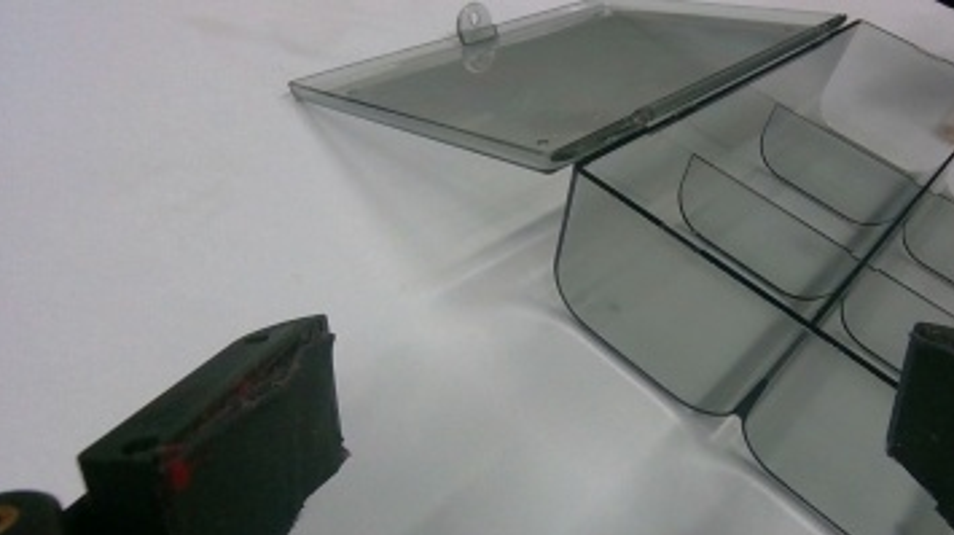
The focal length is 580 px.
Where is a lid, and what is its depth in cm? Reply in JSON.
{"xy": [536, 87], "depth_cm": 23.9}
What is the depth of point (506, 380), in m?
0.143
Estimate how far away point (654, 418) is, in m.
0.144
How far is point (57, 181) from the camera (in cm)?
15.9
